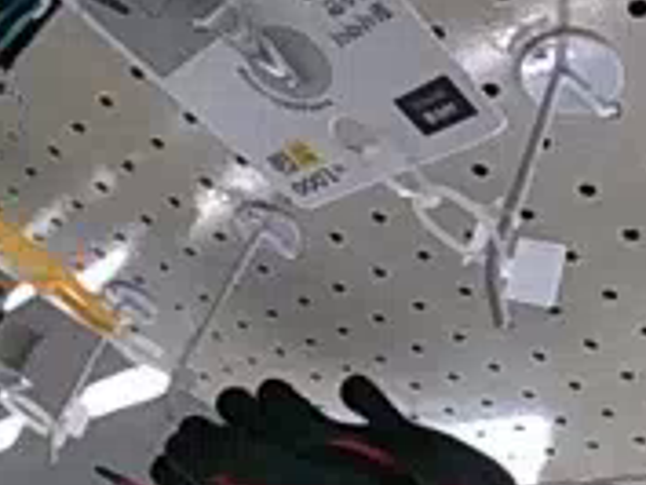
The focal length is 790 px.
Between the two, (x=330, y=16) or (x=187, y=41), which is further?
(x=187, y=41)

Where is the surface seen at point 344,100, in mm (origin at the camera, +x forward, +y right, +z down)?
(181, 5, -33)

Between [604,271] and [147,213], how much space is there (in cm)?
22.2

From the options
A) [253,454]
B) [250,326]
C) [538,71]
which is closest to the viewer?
[538,71]

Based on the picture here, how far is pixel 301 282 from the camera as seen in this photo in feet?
1.348

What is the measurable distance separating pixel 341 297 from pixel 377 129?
23.1 cm

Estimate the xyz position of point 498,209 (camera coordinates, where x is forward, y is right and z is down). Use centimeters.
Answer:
(31.7, 7.0, -1.4)

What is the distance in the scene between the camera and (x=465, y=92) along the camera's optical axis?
166 mm

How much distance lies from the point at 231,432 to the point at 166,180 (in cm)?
12.8

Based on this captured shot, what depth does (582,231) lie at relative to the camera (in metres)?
0.315

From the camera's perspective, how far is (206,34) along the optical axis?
0.179 metres

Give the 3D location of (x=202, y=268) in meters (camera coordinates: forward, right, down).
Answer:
(0.429, -0.065, 0.013)

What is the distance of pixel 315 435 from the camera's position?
0.317 metres

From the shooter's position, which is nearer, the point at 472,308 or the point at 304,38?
the point at 304,38

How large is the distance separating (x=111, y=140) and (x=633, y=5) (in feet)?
0.771

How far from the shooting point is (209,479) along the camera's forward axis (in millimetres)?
320

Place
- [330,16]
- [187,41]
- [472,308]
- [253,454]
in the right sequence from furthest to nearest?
[472,308]
[253,454]
[187,41]
[330,16]

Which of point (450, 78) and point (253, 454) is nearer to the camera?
point (450, 78)

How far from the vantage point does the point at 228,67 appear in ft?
0.612

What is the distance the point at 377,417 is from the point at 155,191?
157 millimetres

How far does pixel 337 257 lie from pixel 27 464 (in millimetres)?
3836

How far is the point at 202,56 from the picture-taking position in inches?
7.34

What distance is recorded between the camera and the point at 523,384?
421 millimetres
